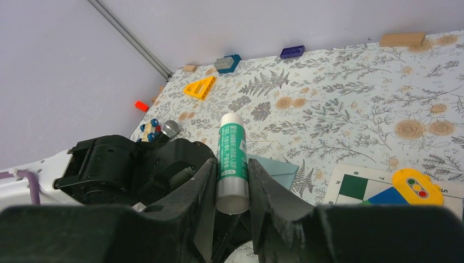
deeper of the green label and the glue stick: The green label
